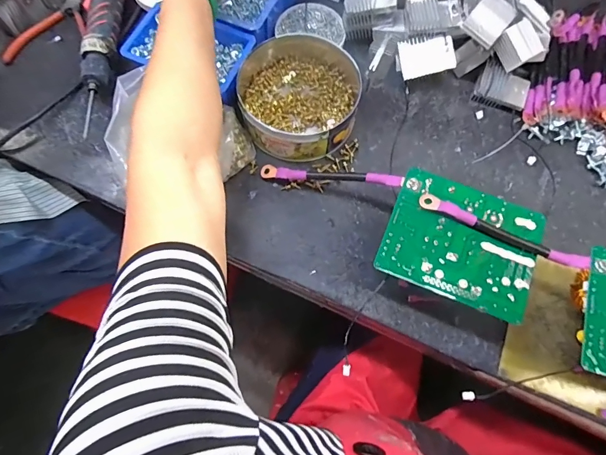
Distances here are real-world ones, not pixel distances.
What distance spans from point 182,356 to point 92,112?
1.380 feet

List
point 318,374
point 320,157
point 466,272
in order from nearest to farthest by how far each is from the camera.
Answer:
point 466,272, point 320,157, point 318,374

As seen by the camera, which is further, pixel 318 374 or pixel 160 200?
pixel 318 374

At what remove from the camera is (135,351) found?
0.203 meters

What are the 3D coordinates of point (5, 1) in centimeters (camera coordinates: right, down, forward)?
(-39.6, -30.1, 50.8)

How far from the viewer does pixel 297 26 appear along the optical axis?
1.799ft

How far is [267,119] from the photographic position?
1.627 feet

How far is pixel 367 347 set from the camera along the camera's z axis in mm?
596

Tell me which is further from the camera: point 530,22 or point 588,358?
point 530,22

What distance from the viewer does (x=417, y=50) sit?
1.625 feet

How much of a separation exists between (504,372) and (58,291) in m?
0.681

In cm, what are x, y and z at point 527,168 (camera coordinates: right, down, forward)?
(28.9, -7.6, 49.2)

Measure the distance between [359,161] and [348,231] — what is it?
0.096 meters

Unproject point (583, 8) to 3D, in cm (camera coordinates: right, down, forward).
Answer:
(41.5, -32.4, 56.4)

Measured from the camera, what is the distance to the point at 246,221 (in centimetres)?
46.3

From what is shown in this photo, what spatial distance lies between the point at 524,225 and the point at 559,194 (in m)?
0.131

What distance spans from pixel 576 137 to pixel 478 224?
24.3cm

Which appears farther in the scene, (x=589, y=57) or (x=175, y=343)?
(x=589, y=57)

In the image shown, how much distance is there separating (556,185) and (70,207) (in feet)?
2.106

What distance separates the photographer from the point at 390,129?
0.508 meters

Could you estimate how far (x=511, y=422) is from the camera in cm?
60.9

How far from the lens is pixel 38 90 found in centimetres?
52.6

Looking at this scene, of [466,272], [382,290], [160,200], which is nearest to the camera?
[160,200]
